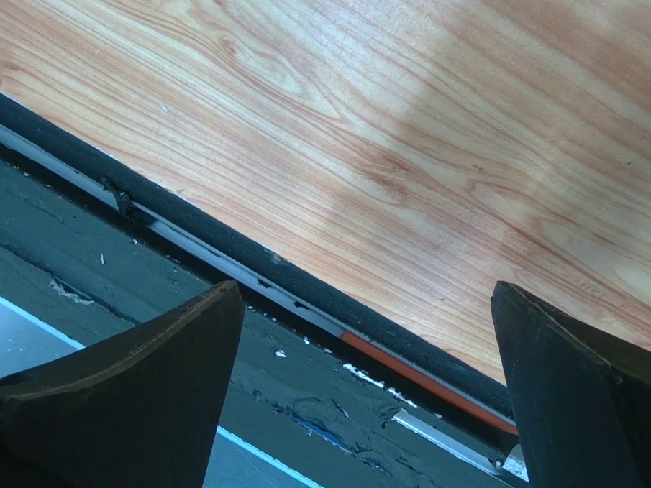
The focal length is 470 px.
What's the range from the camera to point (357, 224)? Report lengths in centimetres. It's roughly 17.5 centimetres from the lens.
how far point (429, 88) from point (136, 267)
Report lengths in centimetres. About 18.0 centimetres, straight-line.
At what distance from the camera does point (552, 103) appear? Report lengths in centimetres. It's roughly 12.4 centimetres from the lens.
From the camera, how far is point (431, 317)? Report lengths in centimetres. Approximately 18.6 centimetres.
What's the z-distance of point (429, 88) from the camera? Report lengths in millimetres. Approximately 136 millimetres.
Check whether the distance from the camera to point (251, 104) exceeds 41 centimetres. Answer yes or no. No.
